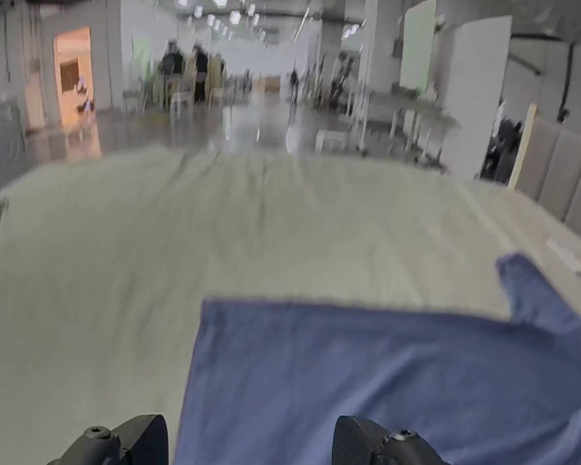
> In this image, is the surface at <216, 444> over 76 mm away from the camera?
yes
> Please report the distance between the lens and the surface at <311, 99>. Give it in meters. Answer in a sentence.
From where the picture was taken, the surface at <311, 99> is about 6.661 m away.
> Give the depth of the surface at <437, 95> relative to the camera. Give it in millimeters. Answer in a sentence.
The distance between the lens and the surface at <437, 95> is 3448 mm.
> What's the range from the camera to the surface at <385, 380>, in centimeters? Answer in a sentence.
Measured from the camera, the surface at <385, 380> is 26.5 cm away.
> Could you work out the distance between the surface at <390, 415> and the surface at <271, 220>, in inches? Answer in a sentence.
The distance separating the surface at <390, 415> and the surface at <271, 220> is roughly 14.9 in.
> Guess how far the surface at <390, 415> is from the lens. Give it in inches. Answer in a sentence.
From the viewpoint of this photo, the surface at <390, 415> is 9.1 in away.
